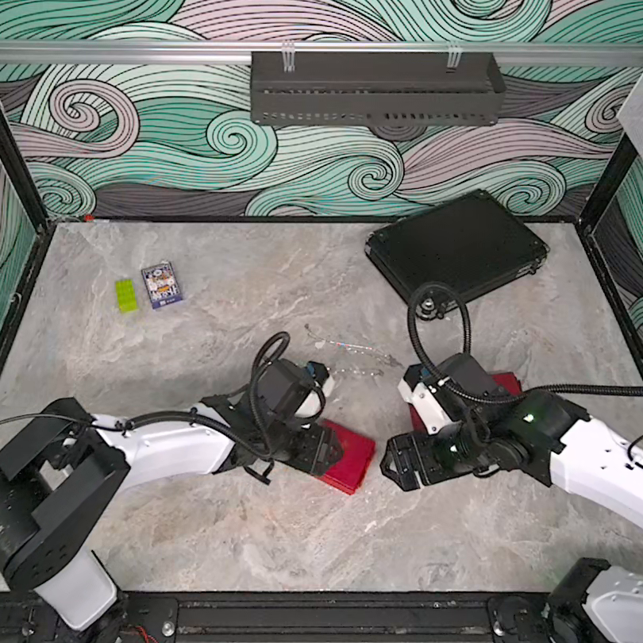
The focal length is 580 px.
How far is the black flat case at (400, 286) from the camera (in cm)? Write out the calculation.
Edges: (365, 254), (435, 318)
True size ≈ 18.7 cm
Size in pixels = √((435 - 365)² + (318 - 254)²) = 95 px
Depth = focal length × true size / size in pixels = 580 × 18.7 / 95 = 114.2 cm
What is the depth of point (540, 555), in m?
0.81
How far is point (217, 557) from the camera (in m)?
0.81
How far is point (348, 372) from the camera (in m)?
1.00
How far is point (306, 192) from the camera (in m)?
1.23
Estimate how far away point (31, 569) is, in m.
0.44
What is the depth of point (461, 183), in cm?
121.7
